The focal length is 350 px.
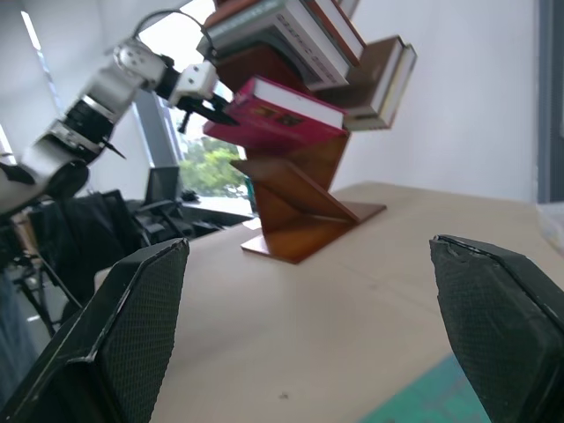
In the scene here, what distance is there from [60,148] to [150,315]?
0.47 meters

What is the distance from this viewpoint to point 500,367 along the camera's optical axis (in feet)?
0.22

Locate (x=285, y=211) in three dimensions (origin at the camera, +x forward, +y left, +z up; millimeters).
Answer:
(742, -22, 2)

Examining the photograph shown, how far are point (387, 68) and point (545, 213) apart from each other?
12.06 inches

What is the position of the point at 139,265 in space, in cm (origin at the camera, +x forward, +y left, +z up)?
(7.5, 2.9, -1.2)

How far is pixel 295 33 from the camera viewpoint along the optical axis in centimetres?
46.0

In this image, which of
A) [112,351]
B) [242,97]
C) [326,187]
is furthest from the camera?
[326,187]

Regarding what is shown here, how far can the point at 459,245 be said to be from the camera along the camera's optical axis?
8.5 cm

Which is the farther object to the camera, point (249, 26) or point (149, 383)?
point (249, 26)

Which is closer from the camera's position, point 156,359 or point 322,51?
point 156,359

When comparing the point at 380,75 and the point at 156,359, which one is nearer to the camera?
the point at 156,359

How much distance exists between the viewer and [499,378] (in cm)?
6.8

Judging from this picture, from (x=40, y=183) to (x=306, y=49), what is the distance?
1.304 ft

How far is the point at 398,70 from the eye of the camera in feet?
1.83

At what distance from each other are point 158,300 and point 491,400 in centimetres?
7.3

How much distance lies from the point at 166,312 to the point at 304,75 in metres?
0.52

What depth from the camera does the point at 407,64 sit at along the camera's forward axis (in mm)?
571

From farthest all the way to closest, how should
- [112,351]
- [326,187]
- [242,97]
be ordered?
[326,187] → [242,97] → [112,351]

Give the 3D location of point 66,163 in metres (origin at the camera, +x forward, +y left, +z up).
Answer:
(0.454, 0.275, 0.064)

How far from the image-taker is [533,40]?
2.241 ft

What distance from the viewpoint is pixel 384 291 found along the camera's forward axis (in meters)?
0.43

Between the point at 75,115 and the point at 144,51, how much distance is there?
12.5 centimetres

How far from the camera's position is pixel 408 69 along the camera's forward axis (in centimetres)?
57.7
